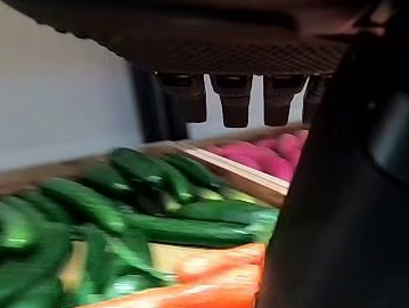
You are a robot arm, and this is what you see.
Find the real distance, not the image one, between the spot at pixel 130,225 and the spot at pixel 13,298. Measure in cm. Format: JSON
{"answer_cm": 14.5}
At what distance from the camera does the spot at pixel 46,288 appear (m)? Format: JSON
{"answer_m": 0.312}
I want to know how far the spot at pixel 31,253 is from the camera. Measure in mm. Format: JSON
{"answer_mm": 369}
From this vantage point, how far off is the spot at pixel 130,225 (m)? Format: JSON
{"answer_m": 0.429}
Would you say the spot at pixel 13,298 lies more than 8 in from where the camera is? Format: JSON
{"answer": true}
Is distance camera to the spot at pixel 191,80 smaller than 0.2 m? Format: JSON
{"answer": true}
